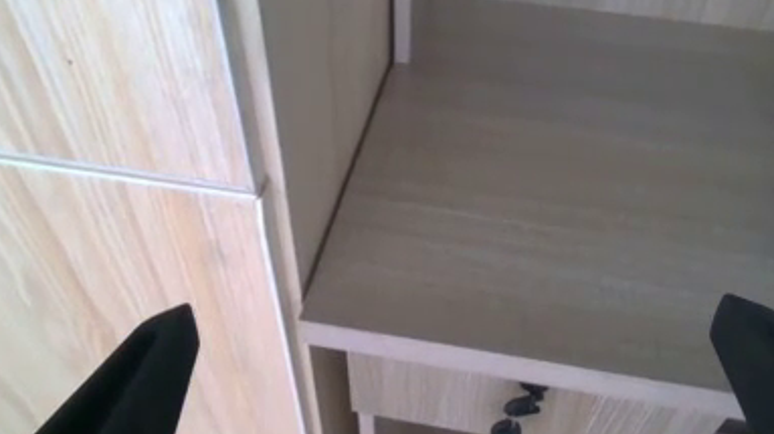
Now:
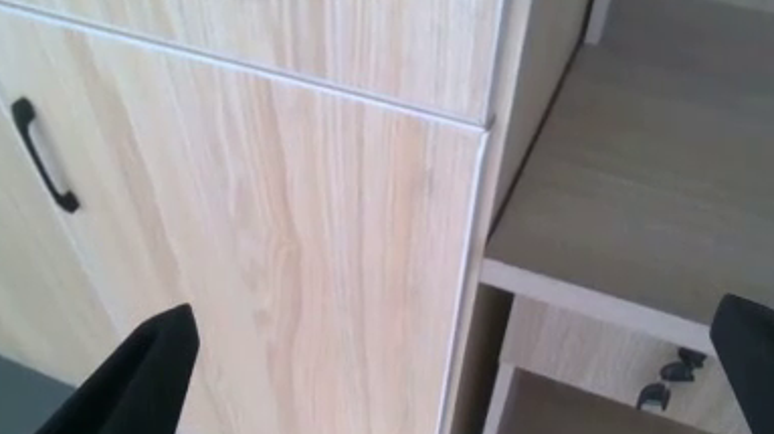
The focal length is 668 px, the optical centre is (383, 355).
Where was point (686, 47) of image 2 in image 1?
[498, 55]
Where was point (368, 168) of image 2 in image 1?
[152, 245]
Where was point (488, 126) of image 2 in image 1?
[259, 191]
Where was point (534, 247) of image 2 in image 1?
[353, 299]
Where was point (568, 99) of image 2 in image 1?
[381, 128]
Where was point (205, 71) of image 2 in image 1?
out of view
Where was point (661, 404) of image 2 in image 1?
out of view
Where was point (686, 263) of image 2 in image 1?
[511, 293]
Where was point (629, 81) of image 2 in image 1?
[443, 99]
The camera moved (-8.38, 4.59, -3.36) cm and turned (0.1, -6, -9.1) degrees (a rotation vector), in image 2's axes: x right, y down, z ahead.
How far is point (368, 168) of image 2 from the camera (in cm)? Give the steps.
Same point in image 1: (152, 245)
Lens distortion: small
Corrected for the turn = (152, 245) rotated by (-0.1, 6, 9.1) degrees = (247, 221)
Parallax in x = 247 - 368 = -121 px
Pixels from centre = 247 - 383 = -136 px
Depth = (focal length * move right - pixels from centre * move ahead) / parallax = (668 * (-8.38) - (-136) * (-3.36)) / (-121) = (-5597.84 - 456.96) / (-121) = -6054.8 / (-121) = 50.0 cm
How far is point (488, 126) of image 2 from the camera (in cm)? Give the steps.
Same point in image 1: (259, 191)
Lens distortion: small
Corrected for the turn = (259, 191) rotated by (-0.1, 6, 9.1) degrees = (357, 182)
Parallax in x = 357 - 488 = -131 px
Pixels from centre = 357 - 383 = -26 px
Depth = (focal length * move right - pixels from centre * move ahead) / parallax = (668 * (-8.38) - (-26) * (-3.36)) / (-131) = (-5597.84 - 87.36) / (-131) = -5685.2 / (-131) = 43.4 cm
